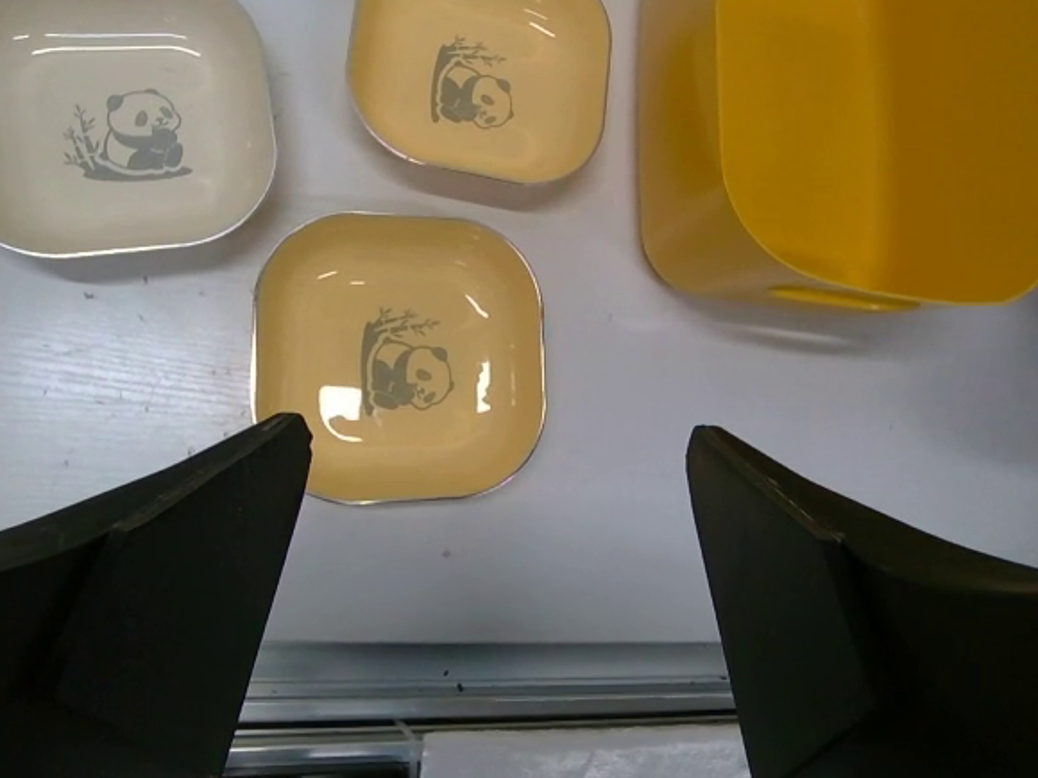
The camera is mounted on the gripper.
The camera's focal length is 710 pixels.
(1) Let's figure out how wide the cream plate seen at (401, 322) is. Roughly is fine.
Solution: about 15 centimeters
(2) what depth is the cream plate seen at (401, 322) at
Roughly is fine.
Solution: about 38 centimeters
